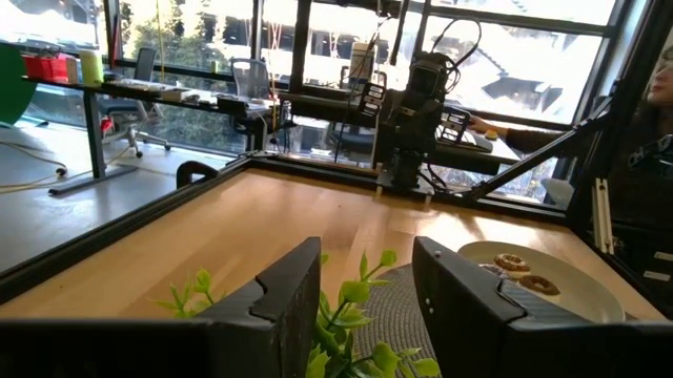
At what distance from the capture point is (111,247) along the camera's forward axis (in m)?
0.42

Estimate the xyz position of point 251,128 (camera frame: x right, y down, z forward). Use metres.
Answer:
(-0.474, -0.346, 1.840)

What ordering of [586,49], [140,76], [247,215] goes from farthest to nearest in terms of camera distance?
[586,49]
[140,76]
[247,215]

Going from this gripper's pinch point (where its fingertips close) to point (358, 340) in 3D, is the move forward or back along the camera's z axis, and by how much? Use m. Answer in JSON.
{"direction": "forward", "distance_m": 0.215}

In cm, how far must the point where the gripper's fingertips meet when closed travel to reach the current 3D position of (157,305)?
31.3

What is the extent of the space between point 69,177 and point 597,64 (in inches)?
144.74

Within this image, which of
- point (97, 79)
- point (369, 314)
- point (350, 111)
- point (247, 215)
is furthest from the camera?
point (97, 79)

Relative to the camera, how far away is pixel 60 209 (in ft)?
5.37

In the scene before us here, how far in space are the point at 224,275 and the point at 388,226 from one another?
29.5 cm

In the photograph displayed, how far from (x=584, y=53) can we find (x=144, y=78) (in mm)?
3157

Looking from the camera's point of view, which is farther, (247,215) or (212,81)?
(212,81)

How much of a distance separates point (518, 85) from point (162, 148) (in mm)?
2882

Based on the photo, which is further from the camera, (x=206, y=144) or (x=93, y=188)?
(x=206, y=144)

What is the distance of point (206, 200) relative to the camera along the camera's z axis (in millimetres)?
595

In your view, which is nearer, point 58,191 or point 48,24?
point 58,191

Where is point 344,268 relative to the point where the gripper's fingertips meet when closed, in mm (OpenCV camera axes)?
(-4, 80, 335)

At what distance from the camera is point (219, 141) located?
2.73m

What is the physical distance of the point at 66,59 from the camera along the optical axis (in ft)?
4.87

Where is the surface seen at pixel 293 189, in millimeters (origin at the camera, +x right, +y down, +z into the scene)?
(-95, -6, 706)

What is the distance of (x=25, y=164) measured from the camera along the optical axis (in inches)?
81.82

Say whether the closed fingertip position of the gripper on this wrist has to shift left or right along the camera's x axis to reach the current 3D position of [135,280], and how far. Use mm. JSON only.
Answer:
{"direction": "left", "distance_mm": 233}

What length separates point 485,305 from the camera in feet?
0.21

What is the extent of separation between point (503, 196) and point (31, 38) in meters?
3.69

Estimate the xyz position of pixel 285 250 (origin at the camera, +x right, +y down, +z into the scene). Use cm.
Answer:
(-7.5, 8.0, 47.0)

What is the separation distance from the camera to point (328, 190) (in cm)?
72.8

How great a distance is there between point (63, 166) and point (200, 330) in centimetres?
263.9

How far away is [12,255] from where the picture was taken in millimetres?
1273
